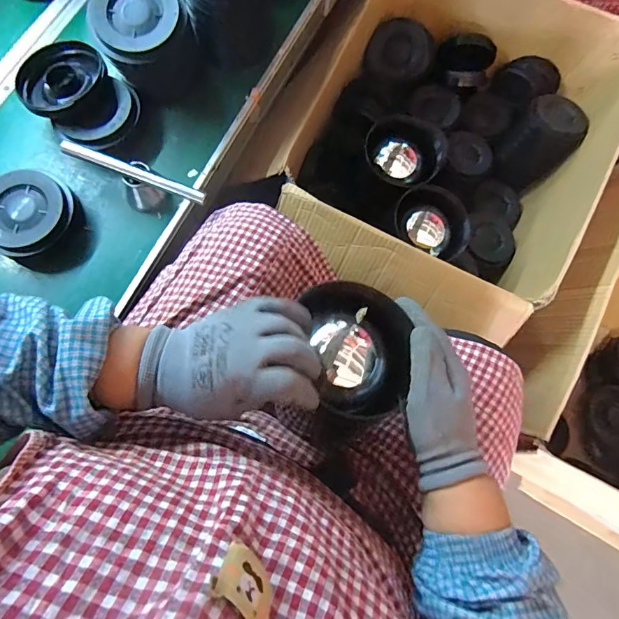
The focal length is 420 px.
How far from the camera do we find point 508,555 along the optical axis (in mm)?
326

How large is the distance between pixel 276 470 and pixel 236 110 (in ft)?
1.750

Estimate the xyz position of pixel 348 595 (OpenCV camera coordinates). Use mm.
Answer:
(22, 165, 258)

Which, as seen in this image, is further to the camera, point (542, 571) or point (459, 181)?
point (459, 181)

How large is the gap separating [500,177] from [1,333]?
0.953m

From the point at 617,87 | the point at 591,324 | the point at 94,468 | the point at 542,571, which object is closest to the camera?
the point at 94,468

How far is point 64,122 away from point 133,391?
17.51 inches

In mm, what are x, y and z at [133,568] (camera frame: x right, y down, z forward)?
(-89, 129, 217)

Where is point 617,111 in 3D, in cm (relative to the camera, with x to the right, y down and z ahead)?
(57.1, -37.1, 79.2)

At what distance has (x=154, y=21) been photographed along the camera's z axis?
19.81 inches

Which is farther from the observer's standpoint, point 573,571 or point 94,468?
point 573,571

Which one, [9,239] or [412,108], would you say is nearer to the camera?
[9,239]

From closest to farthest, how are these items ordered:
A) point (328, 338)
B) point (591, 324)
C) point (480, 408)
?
point (328, 338) → point (480, 408) → point (591, 324)

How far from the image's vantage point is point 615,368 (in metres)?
0.943

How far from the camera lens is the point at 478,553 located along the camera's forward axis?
329mm

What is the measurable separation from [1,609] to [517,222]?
104.7cm

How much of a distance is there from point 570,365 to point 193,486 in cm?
59.5

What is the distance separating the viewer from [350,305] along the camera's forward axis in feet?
1.383

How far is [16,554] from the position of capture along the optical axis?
203mm

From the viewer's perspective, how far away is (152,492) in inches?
10.20

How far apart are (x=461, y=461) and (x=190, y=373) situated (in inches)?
8.71

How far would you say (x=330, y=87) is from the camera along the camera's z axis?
0.734 m

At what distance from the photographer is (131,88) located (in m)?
0.577
